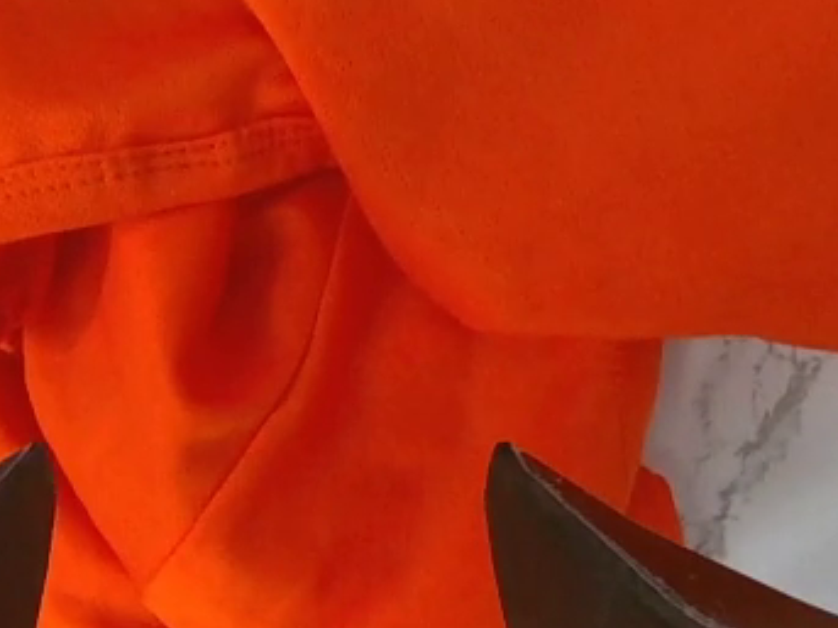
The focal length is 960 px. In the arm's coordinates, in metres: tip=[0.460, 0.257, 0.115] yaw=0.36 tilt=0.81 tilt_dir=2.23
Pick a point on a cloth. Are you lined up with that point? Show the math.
Cloth: pixel (345, 101)
Spot straight below the gripper: (357, 410)
Gap right in the picture ~ 0.001 m
Gap up in the picture ~ 0.064 m
Picture right, in the arm's axes = (cos(yaw), sin(yaw)) = (cos(0.36), sin(0.36)) = (0.936, 0.352)
Picture up, in the arm's axes = (-sin(yaw), cos(yaw)) = (-0.352, 0.936)
Move = gap right * picture right + gap up * picture up = 0.001 * (0.936, 0.352) + 0.064 * (-0.352, 0.936) = (-0.022, 0.060) m
New position = tip + move = (0.460, 0.257) + (-0.022, 0.060) = (0.438, 0.317) m
Length of the move = sqrt((-0.022)**2 + 0.060**2) = 0.064 m
Lined up (within 0.02 m)? 0.064 >= 0.02, so no
